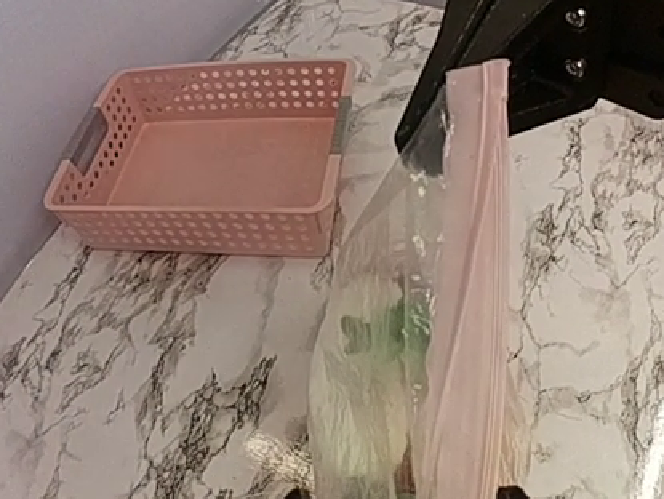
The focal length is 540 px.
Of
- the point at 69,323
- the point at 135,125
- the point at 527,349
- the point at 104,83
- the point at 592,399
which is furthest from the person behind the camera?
the point at 135,125

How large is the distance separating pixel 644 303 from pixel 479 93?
40.4 cm

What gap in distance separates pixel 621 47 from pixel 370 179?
407 millimetres

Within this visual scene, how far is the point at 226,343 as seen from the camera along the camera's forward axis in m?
0.47

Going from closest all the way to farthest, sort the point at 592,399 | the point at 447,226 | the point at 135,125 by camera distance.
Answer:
the point at 447,226, the point at 592,399, the point at 135,125

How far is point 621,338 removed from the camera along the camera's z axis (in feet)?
1.38

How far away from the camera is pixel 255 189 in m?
0.57

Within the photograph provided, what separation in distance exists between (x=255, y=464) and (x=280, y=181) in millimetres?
290

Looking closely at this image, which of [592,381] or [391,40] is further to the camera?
[391,40]

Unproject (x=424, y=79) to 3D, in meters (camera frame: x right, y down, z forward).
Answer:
(0.025, -0.046, 0.140)

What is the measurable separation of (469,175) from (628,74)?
84 millimetres

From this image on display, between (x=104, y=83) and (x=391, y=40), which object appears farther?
(x=391, y=40)

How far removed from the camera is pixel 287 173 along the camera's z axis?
0.57 meters

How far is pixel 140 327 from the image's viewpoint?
19.47 inches

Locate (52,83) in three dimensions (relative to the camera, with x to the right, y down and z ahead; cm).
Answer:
(-31.3, -17.7, 52.5)

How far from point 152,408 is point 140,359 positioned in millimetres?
51

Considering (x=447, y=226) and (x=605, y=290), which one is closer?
(x=447, y=226)

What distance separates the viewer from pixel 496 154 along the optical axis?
121 millimetres

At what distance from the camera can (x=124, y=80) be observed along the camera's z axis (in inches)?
23.40

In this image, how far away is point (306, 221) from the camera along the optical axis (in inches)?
17.83

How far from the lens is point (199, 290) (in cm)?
50.7

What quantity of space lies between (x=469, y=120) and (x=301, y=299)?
0.37 meters

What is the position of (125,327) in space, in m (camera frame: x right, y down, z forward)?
(-0.201, 0.075, 0.496)
